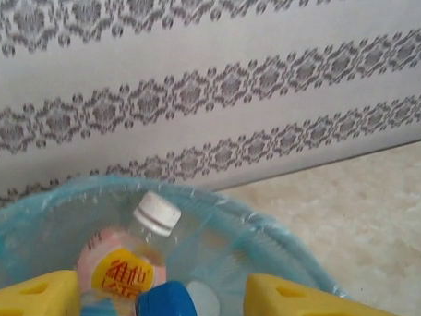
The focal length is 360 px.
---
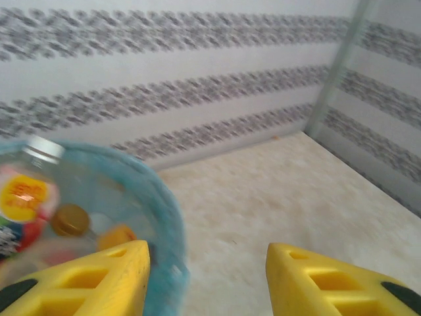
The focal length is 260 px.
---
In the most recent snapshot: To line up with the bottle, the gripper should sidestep left.
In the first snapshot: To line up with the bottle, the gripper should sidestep left.
